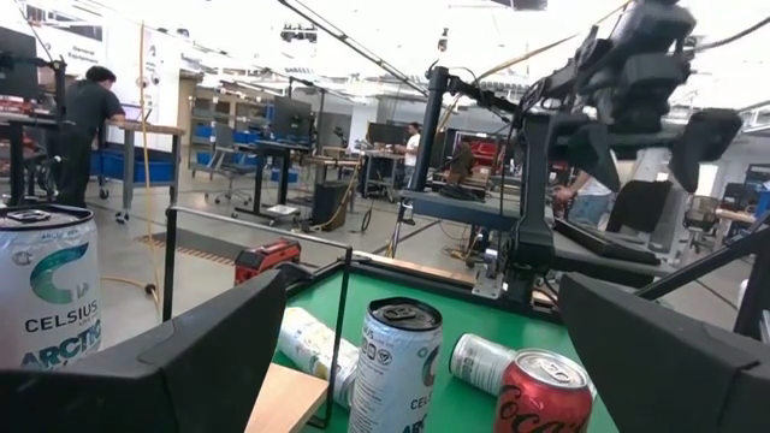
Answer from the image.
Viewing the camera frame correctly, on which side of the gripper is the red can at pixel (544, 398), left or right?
right
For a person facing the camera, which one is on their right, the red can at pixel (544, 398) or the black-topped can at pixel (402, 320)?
the black-topped can
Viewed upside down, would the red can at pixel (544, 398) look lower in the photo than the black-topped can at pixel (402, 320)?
no
